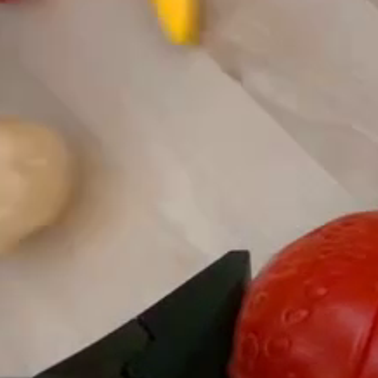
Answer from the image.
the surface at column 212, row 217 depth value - 179 mm
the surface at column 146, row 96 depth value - 193 mm
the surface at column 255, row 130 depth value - 176 mm
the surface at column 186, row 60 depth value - 189 mm
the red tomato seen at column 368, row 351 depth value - 70 mm
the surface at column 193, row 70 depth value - 187 mm
